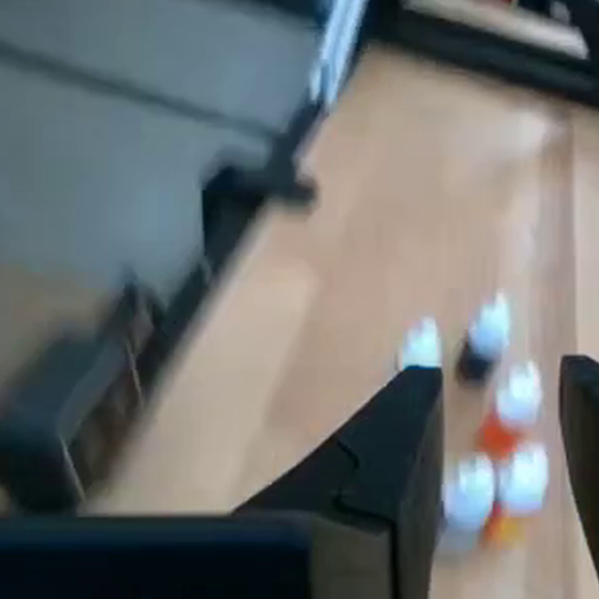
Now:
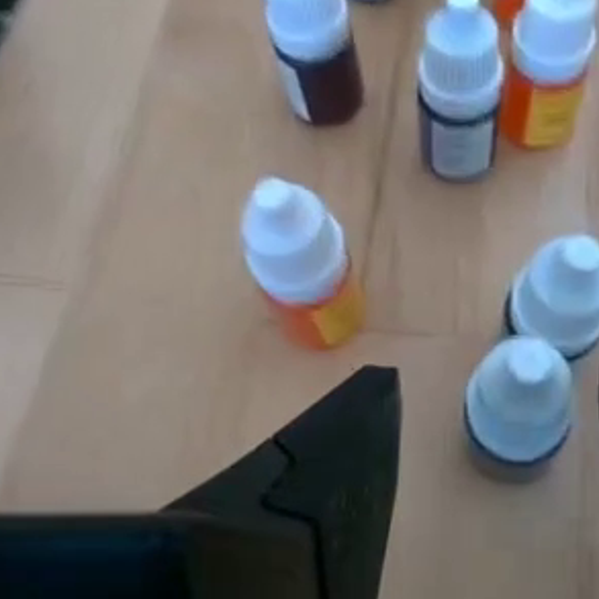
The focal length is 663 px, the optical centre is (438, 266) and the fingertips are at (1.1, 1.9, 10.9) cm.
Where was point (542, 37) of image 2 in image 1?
[516, 485]
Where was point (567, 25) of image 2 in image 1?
[532, 480]
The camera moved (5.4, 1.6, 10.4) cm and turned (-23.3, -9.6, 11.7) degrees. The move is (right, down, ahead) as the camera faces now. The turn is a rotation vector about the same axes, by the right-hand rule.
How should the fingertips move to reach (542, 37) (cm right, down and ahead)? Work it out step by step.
Match in image 1: (516, 485)
Lens distortion: small
Corrected for the turn = (516, 485) rotated by (23.3, 9.6, -11.7) degrees = (642, 180)
Disparity in y = 180 − 37 = 143 px
Pixels from centre = 180 − 266 = -86 px
Depth = (focal length × move down − pixels from centre × move ahead) / disparity = (663 × 1.6 − (-86) × 10.4) / 143 = (1060.8 − (-894.4)) / 143 = 1955.2 / 143 = 13.7 cm
Right of the camera = (x − centre x) × depth / focal length = (542 − 438) × 13.7 / 663 = 2.1 cm
Down from the camera = (y − centre y) × depth / focal length = (37 − 266) × 13.7 / 663 = -4.7 cm
Offset = (right, down, depth) − fingertips = (2.1, -4.7, 13.7) − (1.1, 1.9, 10.9) = (1.0, -6.6, 2.8) cm
Is that point where the fingertips would close? no
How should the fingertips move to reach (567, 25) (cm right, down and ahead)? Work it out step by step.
Match in image 1: (532, 480)
Lens distortion: small
Corrected for the turn = (532, 480) rotated by (23.3, 9.6, -11.7) degrees = (658, 172)
Disparity in y = 172 − 25 = 147 px
Pixels from centre = 172 − 266 = -94 px
Depth = (focal length × move down − pixels from centre × move ahead) / disparity = (663 × 1.6 − (-94) × 10.4) / 147 = (1060.8 − (-977.6)) / 147 = 2038.4 / 147 = 13.9 cm
Right of the camera = (x − centre x) × depth / focal length = (567 − 438) × 13.9 / 663 = 2.7 cm
Down from the camera = (y − centre y) × depth / focal length = (25 − 266) × 13.9 / 663 = -5.1 cm
Offset = (right, down, depth) − fingertips = (2.7, -5.1, 13.9) − (1.1, 1.9, 10.9) = (1.6, -7.0, 3.0) cm
Is that point where the fingertips would close? no
